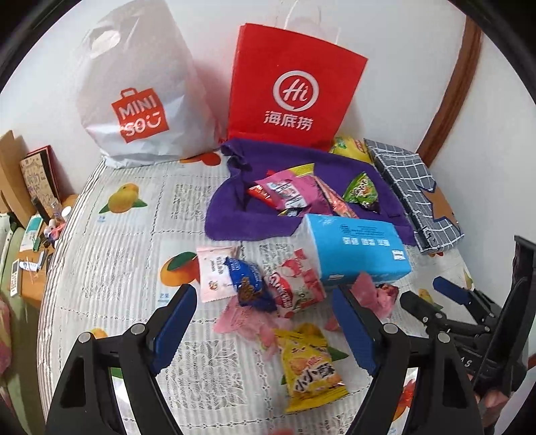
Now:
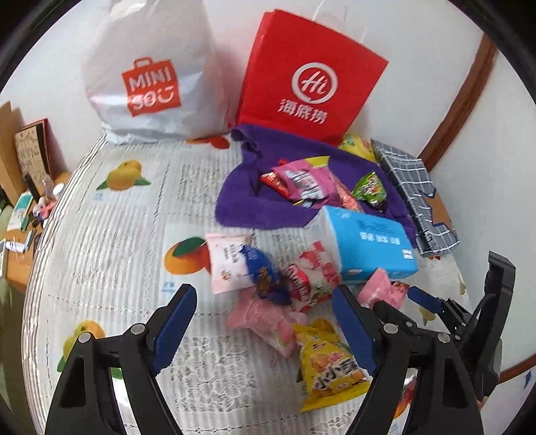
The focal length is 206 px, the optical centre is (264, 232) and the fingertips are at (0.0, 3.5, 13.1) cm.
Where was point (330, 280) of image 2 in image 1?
[311, 287]
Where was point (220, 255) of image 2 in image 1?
[208, 267]
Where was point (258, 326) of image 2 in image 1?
[242, 331]
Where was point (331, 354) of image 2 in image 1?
[310, 358]
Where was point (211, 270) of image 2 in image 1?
[200, 282]
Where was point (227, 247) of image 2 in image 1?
[214, 259]
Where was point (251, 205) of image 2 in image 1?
[238, 218]
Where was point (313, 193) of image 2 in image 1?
[295, 203]
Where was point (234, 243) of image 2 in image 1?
[220, 256]
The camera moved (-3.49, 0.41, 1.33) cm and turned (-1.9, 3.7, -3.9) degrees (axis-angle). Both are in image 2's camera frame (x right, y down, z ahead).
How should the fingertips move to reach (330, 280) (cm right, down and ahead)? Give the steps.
Match in image 1: (311, 287)
Lens distortion: small
Corrected for the turn = (311, 287) rotated by (1.9, -3.7, 3.9) degrees = (293, 282)
Shift in x = 293 - 330 = -37 px
Pixels from centre = 293 - 264 = 29 px
Depth = (focal length * move right - pixels from centre * move ahead) / shift = (206 * (-3.49) - 29 * 1.33) / (-37) = (-718.94 - 38.57) / (-37) = -757.51 / (-37) = 20.5 cm
Right of the camera: about 7.0 cm
Down from the camera: about 5.1 cm
Offset = (right, down, depth) - fingertips = (7.0, 5.1, 20.5) - (0.0, 3.5, 13.1) = (7.0, 1.6, 7.4) cm
Between the fingers? no
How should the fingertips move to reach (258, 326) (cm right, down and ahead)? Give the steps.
Match in image 1: (242, 331)
Lens distortion: small
Corrected for the turn = (242, 331) rotated by (1.9, -3.7, 3.9) degrees = (222, 322)
Shift in x = 222 - 258 = -36 px
Pixels from centre = 222 - 264 = -42 px
Depth = (focal length * move right - pixels from centre * move ahead) / shift = (206 * (-3.49) - (-42) * 1.33) / (-36) = (-718.94 - (-55.86)) / (-36) = -663.08 / (-36) = 18.4 cm
Right of the camera: about -0.6 cm
Down from the camera: about 9.1 cm
Offset = (right, down, depth) - fingertips = (-0.6, 9.1, 18.4) - (0.0, 3.5, 13.1) = (-0.6, 5.6, 5.3) cm
Between the fingers? no
